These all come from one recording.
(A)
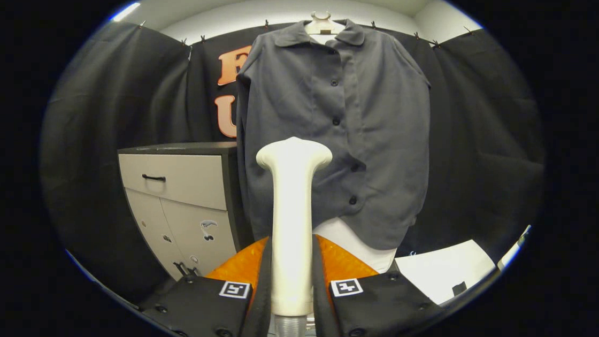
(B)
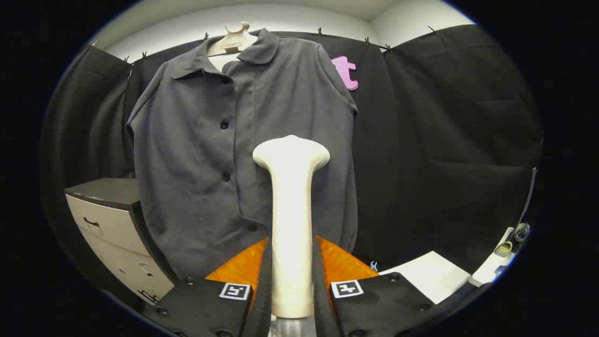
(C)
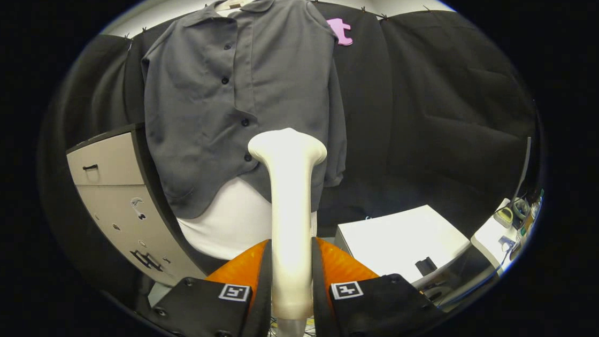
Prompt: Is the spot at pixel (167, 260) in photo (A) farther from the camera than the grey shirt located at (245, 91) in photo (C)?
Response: Yes.

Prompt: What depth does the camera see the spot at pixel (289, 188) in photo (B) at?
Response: 6.0 inches.

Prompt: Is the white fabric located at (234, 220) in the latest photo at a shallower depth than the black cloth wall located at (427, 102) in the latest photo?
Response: Yes.

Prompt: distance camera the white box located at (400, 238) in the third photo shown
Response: 21.6 inches.

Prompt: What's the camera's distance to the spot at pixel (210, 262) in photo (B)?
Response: 10.3 inches.

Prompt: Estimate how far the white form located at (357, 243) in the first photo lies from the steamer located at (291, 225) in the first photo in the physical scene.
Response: 12.6 inches.

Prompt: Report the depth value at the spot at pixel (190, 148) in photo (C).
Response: 11.7 inches.

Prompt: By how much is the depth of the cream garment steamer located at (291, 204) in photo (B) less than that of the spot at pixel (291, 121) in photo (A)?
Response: 8.0 inches.

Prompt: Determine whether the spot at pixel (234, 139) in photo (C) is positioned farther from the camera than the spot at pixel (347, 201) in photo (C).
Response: No.

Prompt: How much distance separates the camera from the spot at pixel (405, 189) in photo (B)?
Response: 37.6 inches.

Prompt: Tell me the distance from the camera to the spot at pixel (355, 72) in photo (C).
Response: 33.4 inches.

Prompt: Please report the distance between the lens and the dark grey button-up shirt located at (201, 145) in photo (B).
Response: 10.3 inches.

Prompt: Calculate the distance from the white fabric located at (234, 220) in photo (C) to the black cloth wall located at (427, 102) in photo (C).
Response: 44.9 inches.

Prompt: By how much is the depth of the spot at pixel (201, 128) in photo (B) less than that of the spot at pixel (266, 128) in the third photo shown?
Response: 2.4 inches.

